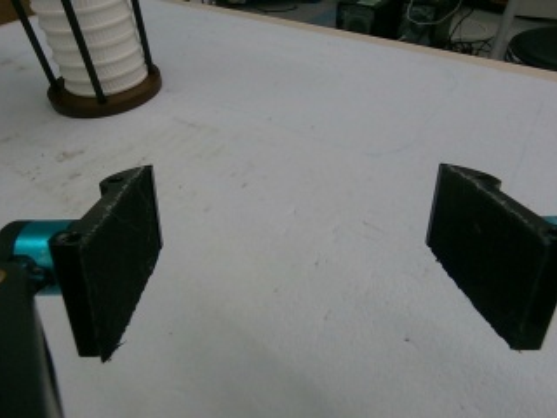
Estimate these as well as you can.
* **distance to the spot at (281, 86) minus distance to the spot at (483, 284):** 27 cm
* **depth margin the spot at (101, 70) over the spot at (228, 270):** 12 cm
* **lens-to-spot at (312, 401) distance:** 16 cm
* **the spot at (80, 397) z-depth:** 16 cm
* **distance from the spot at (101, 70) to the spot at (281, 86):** 16 cm
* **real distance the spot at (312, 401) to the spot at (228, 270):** 8 cm
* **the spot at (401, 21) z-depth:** 159 cm
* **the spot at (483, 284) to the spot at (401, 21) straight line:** 176 cm
